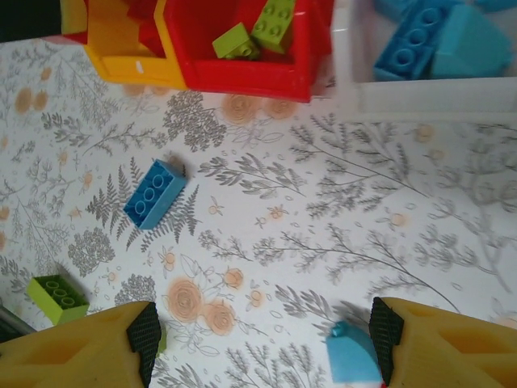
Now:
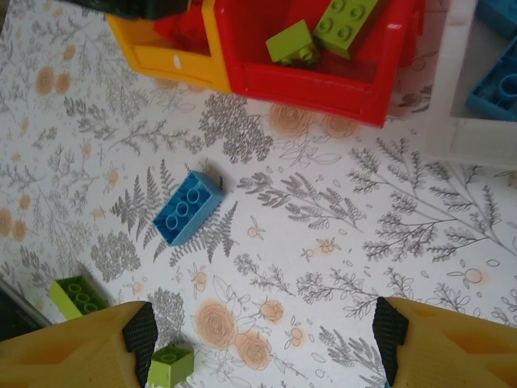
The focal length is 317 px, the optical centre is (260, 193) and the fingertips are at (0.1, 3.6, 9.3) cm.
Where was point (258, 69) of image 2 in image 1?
[205, 63]
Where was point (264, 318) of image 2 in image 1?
[227, 286]
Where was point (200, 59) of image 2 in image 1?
[158, 62]
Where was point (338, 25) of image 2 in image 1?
[270, 25]
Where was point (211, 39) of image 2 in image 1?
[164, 42]
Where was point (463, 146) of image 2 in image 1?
[368, 107]
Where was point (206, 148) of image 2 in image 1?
[170, 142]
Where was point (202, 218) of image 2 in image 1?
[168, 202]
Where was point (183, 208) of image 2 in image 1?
[150, 194]
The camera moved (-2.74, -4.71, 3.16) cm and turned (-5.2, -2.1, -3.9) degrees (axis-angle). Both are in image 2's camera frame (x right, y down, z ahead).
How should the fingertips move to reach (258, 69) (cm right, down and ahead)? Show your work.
Same point in image 1: (205, 63)
Lens distortion: small
With the camera's turn undone = (205, 63) rotated by (5.2, 2.1, 3.9) degrees = (225, 26)
Disparity in y = 26 − 69 = -43 px
Pixels from centre = 26 − 193 = -167 px
Depth = (focal length × move down − pixels from centre × move ahead) / disparity = (317 × (-4.71) − (-167) × 3.16) / (-43) = (-1493.07 − (-527.72)) / (-43) = -965.35 / (-43) = 22.4 cm
Right of the camera = (x − centre x) × depth / focal length = (258 − 260) × 22.4 / 317 = -0.1 cm
Down from the camera = (y − centre y) × depth / focal length = (69 − 193) × 22.4 / 317 = -8.8 cm
Offset = (right, down, depth) − fingertips = (-0.1, -8.8, 22.4) − (0.1, 3.6, 9.3) = (-0.2, -12.4, 13.1) cm
If I closed now, would that point be between the fingertips? no
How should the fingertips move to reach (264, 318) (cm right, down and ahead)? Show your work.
Same point in image 1: (227, 286)
Lens distortion: small
With the camera's turn undone = (227, 286) rotated by (5.2, 2.1, 3.9) degrees = (234, 253)
Disparity in y = 253 − 318 = -65 px
Pixels from centre = 253 − 193 = 60 px
Depth = (focal length × move down − pixels from centre × move ahead) / disparity = (317 × (-4.71) − 60 × 3.16) / (-65) = (-1493.07 − 189.6) / (-65) = -1682.67 / (-65) = 25.9 cm
Right of the camera = (x − centre x) × depth / focal length = (264 − 260) × 25.9 / 317 = 0.3 cm
Down from the camera = (y − centre y) × depth / focal length = (318 − 193) × 25.9 / 317 = 10.2 cm
Offset = (right, down, depth) − fingertips = (0.3, 10.2, 25.9) − (0.1, 3.6, 9.3) = (0.2, 6.6, 16.6) cm
If I closed now, would that point be between the fingertips? no
